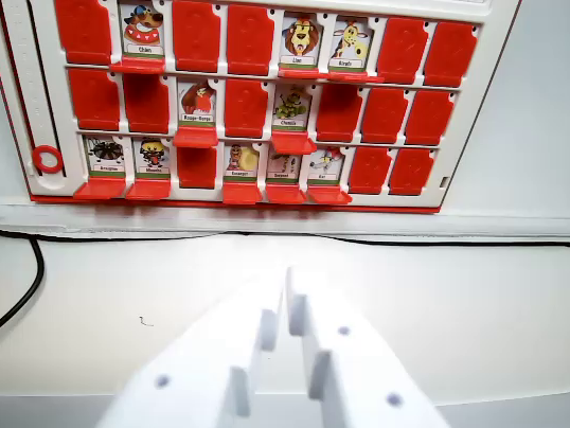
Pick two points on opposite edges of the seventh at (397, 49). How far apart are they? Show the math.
Physical size ≈ 2.7 cm
Edge pixels: (381, 46), (422, 54)
Size in the image = sqrt((422 - 381)^2 + (54 - 46)^2) = 42 px
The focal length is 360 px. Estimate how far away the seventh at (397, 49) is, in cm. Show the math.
Distance = focal length * physical size / size in the image = 360 * 2.7 / 42 = 23.1 cm
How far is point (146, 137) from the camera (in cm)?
25.2
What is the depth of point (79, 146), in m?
0.25
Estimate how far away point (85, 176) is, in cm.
25.9
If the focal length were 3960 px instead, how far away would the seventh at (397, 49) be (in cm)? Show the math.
Distance = focal length * physical size / size in the image = 3960 * 2.7 / 42 = 254.6 cm
